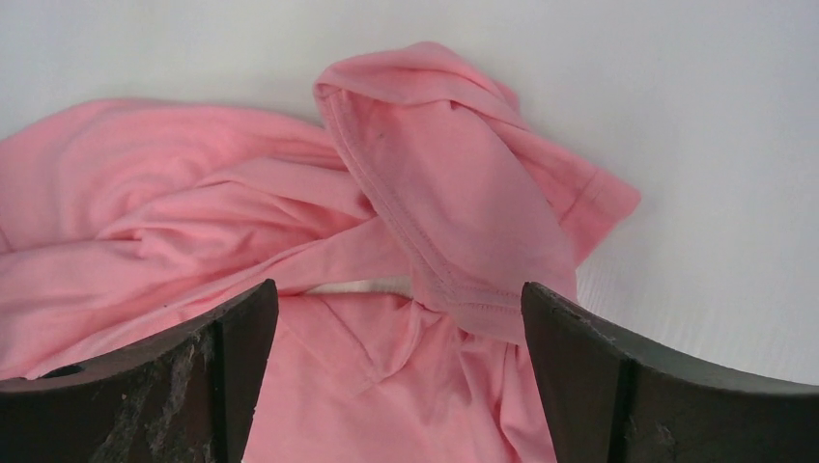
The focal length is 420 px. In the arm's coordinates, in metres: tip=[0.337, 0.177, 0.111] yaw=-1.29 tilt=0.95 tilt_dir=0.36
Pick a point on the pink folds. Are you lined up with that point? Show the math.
Pink folds: pixel (193, 193)
Where the gripper would land if lowered vertically: (413, 285)
Offset right in the image ≈ -0.126 m
Offset up in the image ≈ 0.050 m
Image right, in the arm's axes = (cos(yaw), sin(yaw)) = (cos(-1.29), sin(-1.29)) = (0.277, -0.961)
Image up, in the arm's axes = (-sin(yaw), cos(yaw)) = (0.961, 0.277)
Move = offset right × image right + offset up × image up = -0.126 × (0.277, -0.961) + 0.050 × (0.961, 0.277) = (0.013, 0.135) m
New position = tip + move = (0.337, 0.177) + (0.013, 0.135) = (0.350, 0.312) m
Distance to move = √(0.013² + 0.135²) = 0.136 m
Lined up (within 0.02 m)? 0.136 ≥ 0.02, so no
